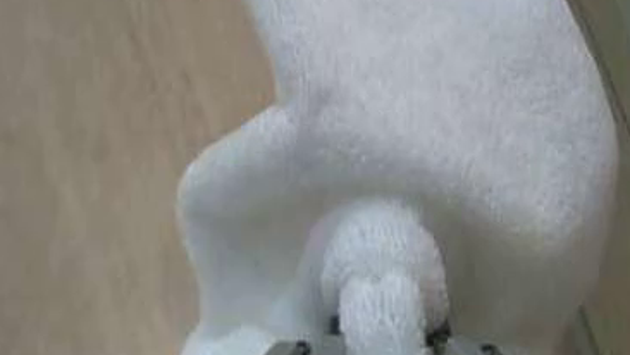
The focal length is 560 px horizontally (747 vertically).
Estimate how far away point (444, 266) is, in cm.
20.0
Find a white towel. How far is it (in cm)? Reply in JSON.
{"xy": [432, 143], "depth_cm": 19.3}
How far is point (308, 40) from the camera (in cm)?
20.4
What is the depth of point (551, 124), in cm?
21.5
